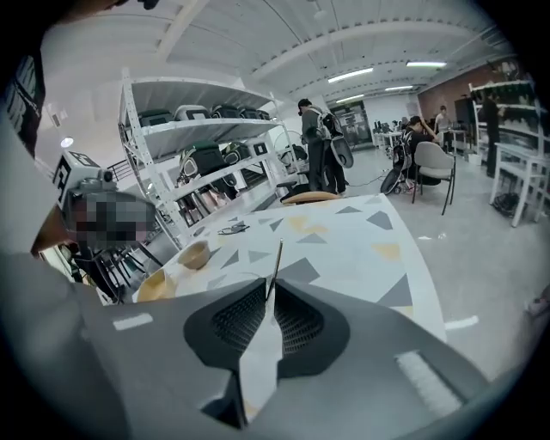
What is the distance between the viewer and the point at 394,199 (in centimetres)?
141.9

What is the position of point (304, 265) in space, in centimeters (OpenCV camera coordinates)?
(6.0, 9.6, 24.3)

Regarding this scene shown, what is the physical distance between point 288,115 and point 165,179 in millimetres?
6389

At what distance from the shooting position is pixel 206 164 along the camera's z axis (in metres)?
0.839

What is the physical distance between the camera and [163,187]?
0.580 meters

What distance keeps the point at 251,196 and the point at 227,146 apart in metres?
0.600

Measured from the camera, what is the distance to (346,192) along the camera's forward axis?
211.7 centimetres

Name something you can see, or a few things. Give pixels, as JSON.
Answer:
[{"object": "thin spoon", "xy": [278, 259]}]

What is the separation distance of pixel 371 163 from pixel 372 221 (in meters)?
4.016

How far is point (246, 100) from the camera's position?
4.361ft

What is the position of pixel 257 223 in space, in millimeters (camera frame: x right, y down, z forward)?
(-63, 22, 493)

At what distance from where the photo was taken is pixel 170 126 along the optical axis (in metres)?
0.578

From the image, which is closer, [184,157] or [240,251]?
[240,251]

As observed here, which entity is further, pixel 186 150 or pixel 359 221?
pixel 186 150

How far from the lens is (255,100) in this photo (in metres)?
1.449

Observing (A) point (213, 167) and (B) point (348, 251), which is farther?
(A) point (213, 167)

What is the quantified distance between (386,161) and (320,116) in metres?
2.882

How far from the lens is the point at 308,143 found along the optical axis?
1123mm
